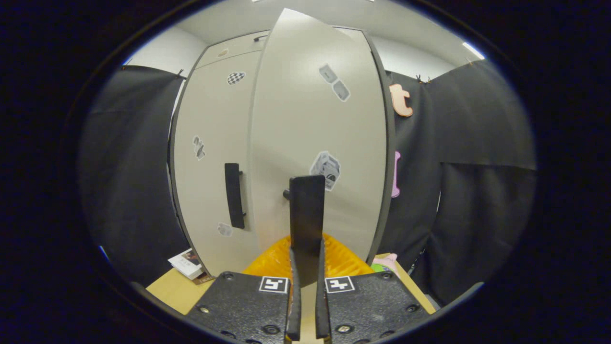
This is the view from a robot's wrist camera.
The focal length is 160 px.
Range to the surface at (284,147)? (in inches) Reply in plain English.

Along the camera's viewing axis, the surface at (284,147) is 10.8 in out.

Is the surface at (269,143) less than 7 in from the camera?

Nope

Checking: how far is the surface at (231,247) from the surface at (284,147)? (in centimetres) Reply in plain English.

The vector from the surface at (231,247) to the surface at (284,147) has a length of 32.0 cm.

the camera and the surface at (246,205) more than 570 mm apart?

Nope

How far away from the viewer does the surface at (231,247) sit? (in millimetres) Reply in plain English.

The surface at (231,247) sits 323 mm from the camera.

